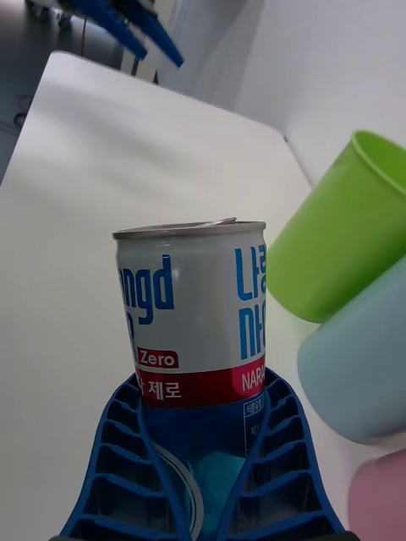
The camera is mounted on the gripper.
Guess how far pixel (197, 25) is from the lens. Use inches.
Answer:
Pixel (197, 25) sits 69.2 in from the camera.
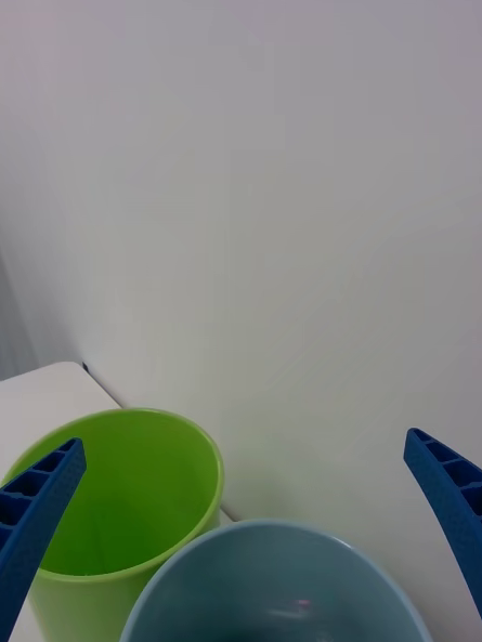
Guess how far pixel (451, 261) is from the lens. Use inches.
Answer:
Pixel (451, 261) sits 10.7 in from the camera.
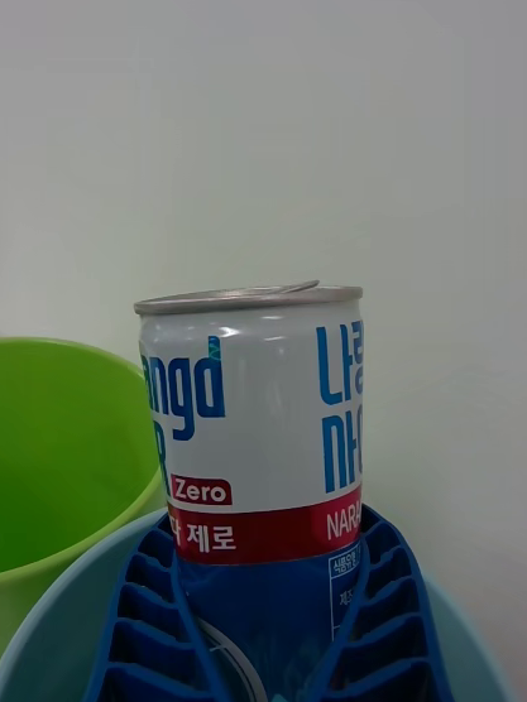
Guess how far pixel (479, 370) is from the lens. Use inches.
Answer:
Pixel (479, 370) sits 10.5 in from the camera.
